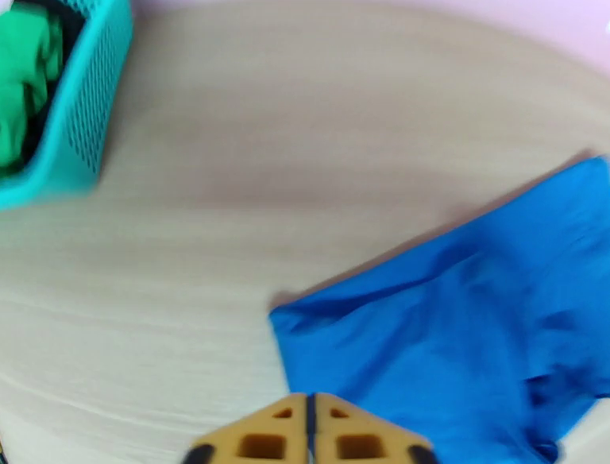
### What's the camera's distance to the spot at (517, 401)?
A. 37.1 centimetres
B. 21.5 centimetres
B.

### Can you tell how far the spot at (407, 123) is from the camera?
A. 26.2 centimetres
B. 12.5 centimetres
A.

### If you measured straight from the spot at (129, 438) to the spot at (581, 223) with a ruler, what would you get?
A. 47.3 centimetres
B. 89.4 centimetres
A.

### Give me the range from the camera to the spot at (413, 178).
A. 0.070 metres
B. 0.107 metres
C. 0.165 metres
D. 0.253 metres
D.

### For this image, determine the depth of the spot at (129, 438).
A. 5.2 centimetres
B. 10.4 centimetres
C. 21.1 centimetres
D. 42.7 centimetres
C.

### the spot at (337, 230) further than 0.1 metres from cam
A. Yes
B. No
A.

